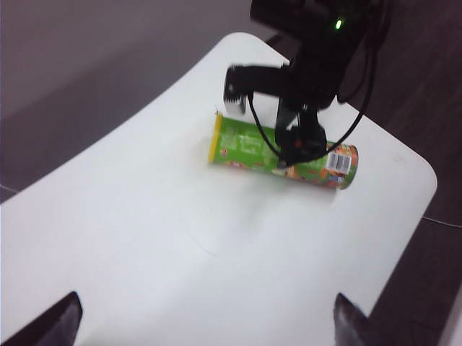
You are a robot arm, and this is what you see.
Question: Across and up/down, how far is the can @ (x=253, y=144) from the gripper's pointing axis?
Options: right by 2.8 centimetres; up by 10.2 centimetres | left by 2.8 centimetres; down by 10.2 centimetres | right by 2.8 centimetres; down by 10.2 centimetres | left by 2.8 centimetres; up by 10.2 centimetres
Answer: right by 2.8 centimetres; down by 10.2 centimetres

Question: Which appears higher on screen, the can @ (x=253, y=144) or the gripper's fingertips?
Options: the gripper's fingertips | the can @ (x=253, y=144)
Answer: the can @ (x=253, y=144)

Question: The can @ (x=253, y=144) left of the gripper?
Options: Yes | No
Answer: No

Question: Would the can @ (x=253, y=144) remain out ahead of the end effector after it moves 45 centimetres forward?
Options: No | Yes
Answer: No

